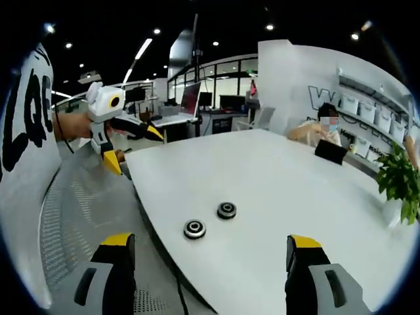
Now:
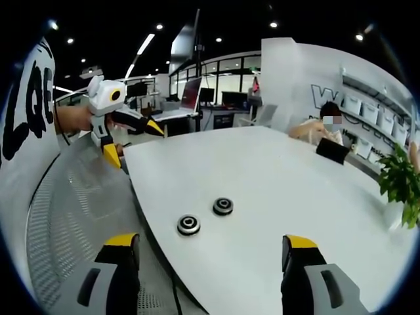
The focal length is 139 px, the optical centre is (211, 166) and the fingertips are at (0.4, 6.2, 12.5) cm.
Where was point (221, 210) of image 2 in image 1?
[225, 214]
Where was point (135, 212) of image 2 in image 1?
[140, 218]
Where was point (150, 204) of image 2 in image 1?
[154, 209]
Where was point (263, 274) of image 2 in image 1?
[267, 275]
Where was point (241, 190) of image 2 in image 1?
[242, 194]
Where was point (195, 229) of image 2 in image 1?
[201, 233]
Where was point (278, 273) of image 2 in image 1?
[283, 274]
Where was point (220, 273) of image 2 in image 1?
[226, 275]
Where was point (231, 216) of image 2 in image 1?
[235, 220]
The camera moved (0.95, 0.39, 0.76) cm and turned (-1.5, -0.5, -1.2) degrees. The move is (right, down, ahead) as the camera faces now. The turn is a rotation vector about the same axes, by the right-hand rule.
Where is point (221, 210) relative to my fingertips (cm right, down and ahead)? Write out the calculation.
Match in image 1: (225, 214)
Lens distortion: small
With the camera's turn undone = (225, 214) rotated by (1.5, 0.5, 1.2) degrees = (225, 210)
Disparity in x = 225 - 221 = 4 px, too small to triangulate
Depth ≈ 27.2 cm
Right of the camera ≈ 2.0 cm
Down from the camera ≈ 8.8 cm
From the fingertips = (right, down, depth) - fingertips = (2.0, 8.8, 27.2) - (0.4, 6.2, 12.5) = (1.6, 2.6, 14.7) cm
Between the fingers? no
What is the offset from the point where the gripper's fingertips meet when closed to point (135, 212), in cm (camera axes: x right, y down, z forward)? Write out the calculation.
Match in image 1: (140, 218)
Lens distortion: too large to triangulate
Depth ≈ 28.1 cm
Right of the camera ≈ -17.9 cm
Down from the camera ≈ 10.7 cm
From the fingertips = (right, down, depth) - fingertips = (-17.9, 10.7, 28.1) - (0.4, 6.2, 12.5) = (-18.3, 4.5, 15.6) cm
Between the fingers? no
